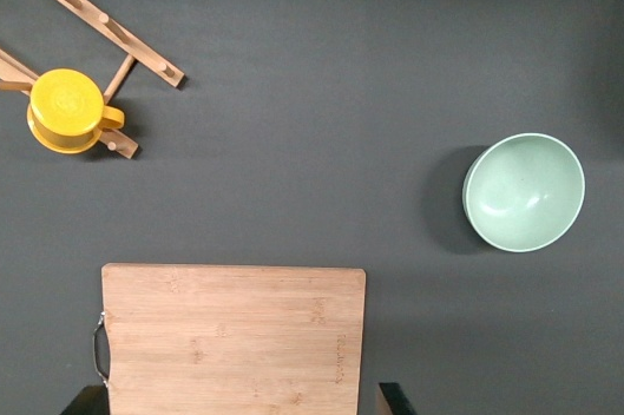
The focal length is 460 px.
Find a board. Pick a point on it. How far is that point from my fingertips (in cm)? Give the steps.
Where the fingertips would meet: pixel (245, 413), depth ~ 16.4 cm
Board: pixel (229, 353), depth ~ 59.2 cm
Forward = object depth - fingertip depth = 59.2 - 16.4 = 42.8 cm
Right of the fingertips ~ -4.7 cm
Down from the fingertips ~ 8.3 cm
Straight-line distance = sqrt(forward**2 + right**2 + down**2) = sqrt(42.8**2 + (-4.7)**2 + 8.3**2) = 43.8 cm
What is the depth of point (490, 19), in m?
0.528
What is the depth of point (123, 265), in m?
0.573
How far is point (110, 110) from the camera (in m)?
0.477
